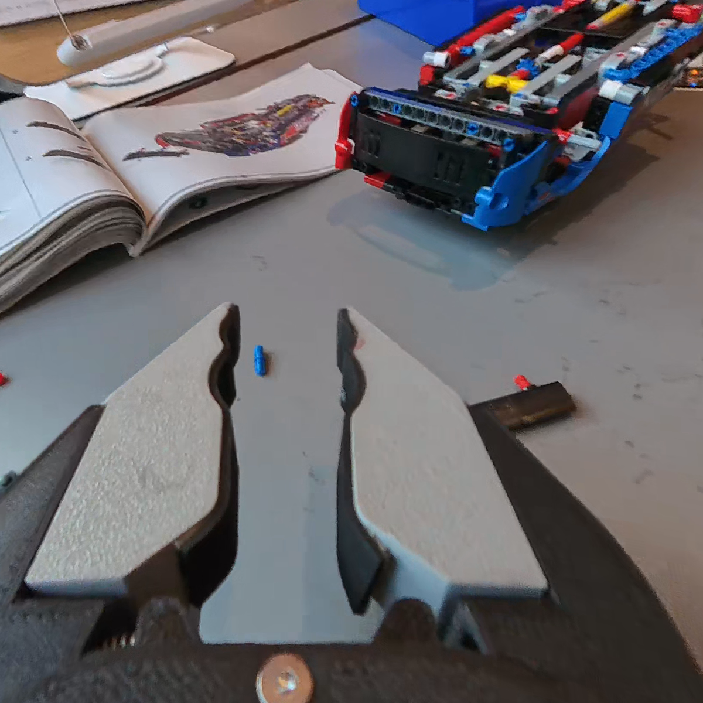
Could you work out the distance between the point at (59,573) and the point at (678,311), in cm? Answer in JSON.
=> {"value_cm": 27.4}
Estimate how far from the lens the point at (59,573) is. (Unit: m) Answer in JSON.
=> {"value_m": 0.059}
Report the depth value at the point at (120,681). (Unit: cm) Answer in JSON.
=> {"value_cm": 4.7}
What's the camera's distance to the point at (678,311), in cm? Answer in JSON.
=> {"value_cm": 24.9}
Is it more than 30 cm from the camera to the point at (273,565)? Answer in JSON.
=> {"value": false}
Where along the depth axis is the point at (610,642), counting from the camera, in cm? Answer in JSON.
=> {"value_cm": 6.2}
